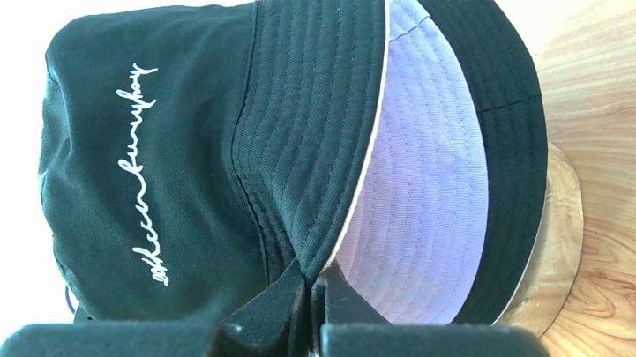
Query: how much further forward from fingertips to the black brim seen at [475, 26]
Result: About 76mm along the axis.
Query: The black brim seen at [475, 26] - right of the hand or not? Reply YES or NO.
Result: YES
